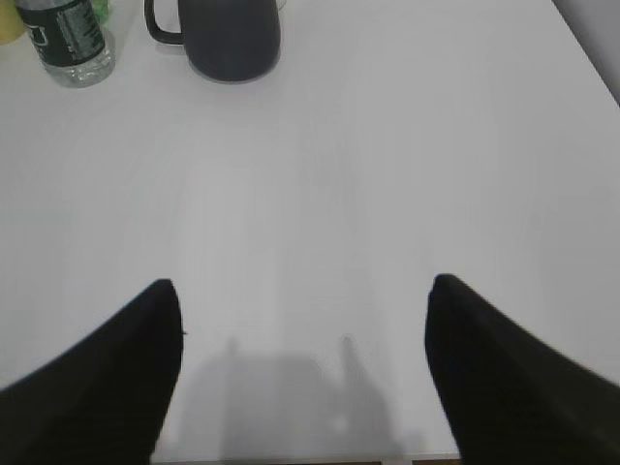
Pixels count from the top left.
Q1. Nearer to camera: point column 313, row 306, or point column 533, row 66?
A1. point column 313, row 306

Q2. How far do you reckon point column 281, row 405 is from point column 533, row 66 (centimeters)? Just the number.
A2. 38.0

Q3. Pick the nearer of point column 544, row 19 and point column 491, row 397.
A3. point column 491, row 397

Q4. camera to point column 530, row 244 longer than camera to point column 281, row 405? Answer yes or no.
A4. yes

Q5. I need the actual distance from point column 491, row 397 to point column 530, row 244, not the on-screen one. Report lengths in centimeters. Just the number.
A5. 27.8

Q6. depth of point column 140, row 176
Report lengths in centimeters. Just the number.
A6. 36.6

